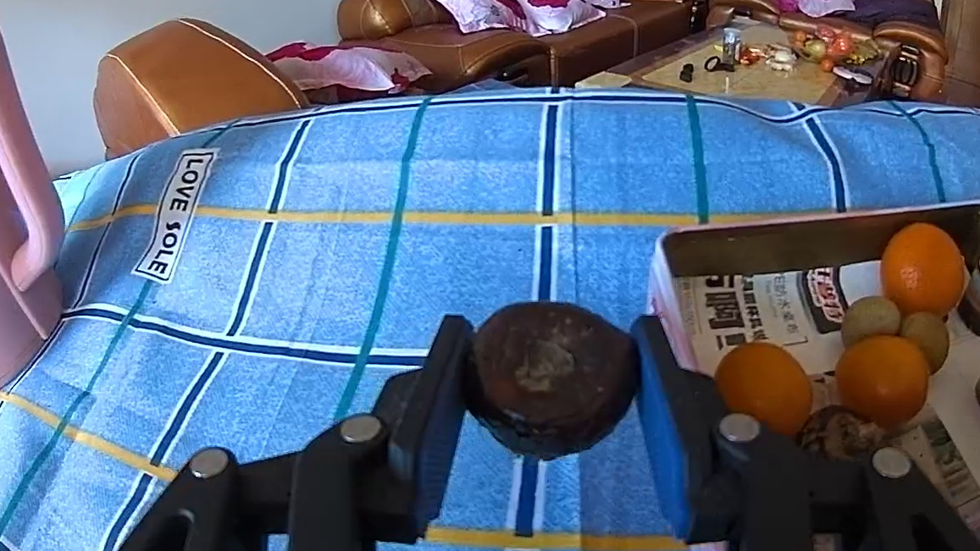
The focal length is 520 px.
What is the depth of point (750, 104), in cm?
30.2
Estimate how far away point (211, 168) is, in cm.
28.3
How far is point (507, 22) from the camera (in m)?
2.11
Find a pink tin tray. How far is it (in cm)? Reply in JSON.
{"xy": [820, 227], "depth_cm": 21.3}
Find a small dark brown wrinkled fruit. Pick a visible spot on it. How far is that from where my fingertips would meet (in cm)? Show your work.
Where the fingertips would meet: at (549, 334), depth ≈ 13.1 cm
Small dark brown wrinkled fruit: at (555, 383), depth ≈ 9.6 cm
Forward = object depth - fingertip depth = 9.6 - 13.1 = -3.5 cm
Right of the fingertips ≈ 0.1 cm
Down from the fingertips ≈ 0.1 cm
Distance = √(forward² + right² + down²) = √((-3.5)² + 0.1² + 0.1²) = 3.5 cm
